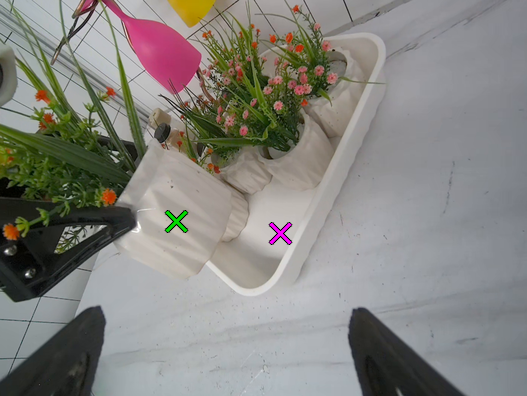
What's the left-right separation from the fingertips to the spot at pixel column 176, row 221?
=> Left 3.9 cm.
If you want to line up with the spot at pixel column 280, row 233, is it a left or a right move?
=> Right.
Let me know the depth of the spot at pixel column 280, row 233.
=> 38.0 cm.
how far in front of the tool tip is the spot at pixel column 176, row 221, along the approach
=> 9.2 cm.
